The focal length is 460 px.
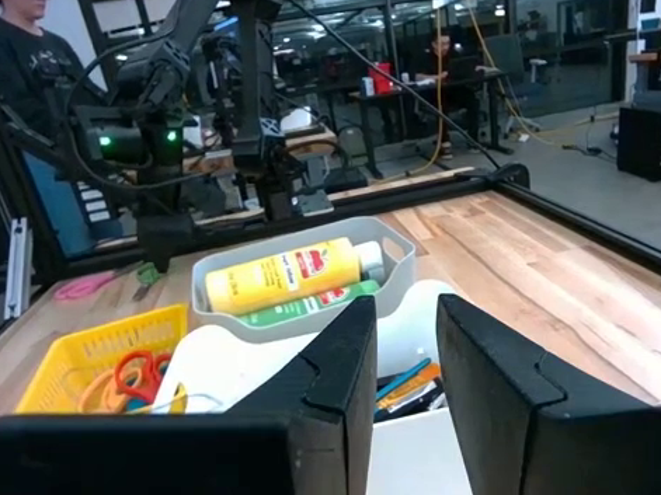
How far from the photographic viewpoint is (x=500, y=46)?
3818 mm

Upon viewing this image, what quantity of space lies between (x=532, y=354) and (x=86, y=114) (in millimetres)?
566

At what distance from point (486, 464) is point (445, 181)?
2.505 ft

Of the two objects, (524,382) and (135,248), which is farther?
(135,248)

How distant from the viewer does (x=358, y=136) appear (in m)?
4.21

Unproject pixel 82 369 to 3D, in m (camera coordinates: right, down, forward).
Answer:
(-0.217, 0.108, 0.421)

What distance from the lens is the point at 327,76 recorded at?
12.672 ft

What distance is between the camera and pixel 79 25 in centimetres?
245.9

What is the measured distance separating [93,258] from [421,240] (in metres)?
0.52

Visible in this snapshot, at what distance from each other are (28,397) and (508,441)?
394 millimetres

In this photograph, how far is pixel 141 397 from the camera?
0.39 m

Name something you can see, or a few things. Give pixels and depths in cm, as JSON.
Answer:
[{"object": "yellow bottle", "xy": [292, 271], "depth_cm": 41.2}]

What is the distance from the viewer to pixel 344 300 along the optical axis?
0.40m

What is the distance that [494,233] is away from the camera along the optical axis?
593 mm

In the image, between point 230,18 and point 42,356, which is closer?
point 42,356

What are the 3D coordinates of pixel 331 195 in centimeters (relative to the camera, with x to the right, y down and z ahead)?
(0.5, -9.6, 84.6)

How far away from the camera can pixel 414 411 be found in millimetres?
302

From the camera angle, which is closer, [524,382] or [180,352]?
[524,382]
